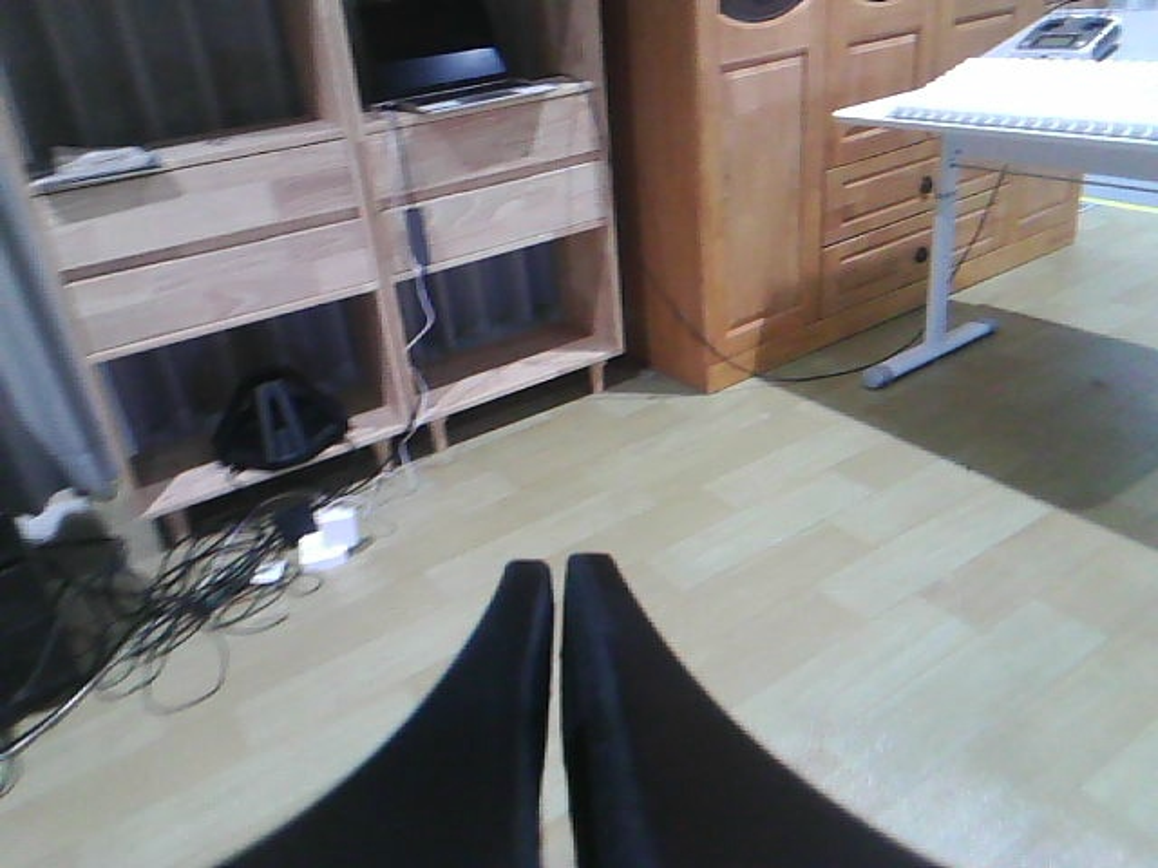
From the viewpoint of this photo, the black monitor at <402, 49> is 76.0 inches away.
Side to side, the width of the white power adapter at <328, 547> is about 3.9 inches.
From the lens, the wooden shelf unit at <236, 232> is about 66.3 inches away.
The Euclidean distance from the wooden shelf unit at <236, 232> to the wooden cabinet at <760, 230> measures 46.3 inches.
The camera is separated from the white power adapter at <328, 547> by 65.6 inches.
